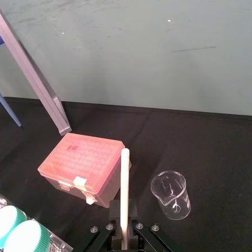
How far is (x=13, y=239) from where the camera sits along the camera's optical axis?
173 millimetres

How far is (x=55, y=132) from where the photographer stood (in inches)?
19.58

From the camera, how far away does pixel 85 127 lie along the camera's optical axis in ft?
1.55

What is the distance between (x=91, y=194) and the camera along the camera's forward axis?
29.2 centimetres

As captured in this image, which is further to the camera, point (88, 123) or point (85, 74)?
point (85, 74)

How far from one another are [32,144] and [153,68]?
0.44m

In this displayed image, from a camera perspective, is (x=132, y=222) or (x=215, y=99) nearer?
(x=132, y=222)

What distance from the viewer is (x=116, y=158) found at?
312mm

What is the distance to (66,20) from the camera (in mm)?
746

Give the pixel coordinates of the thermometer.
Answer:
(124, 196)

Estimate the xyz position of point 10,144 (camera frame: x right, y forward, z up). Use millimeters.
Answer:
(-282, 523, -46)

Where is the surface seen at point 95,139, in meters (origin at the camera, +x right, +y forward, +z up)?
(-0.047, 0.344, -0.020)

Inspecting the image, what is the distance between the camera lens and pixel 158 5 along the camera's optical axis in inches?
22.73

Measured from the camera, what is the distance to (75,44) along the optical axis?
807mm

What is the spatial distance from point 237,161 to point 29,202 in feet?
1.08

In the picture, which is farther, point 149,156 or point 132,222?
point 149,156

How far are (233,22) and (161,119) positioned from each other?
0.31 m

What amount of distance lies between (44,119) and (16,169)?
0.16m
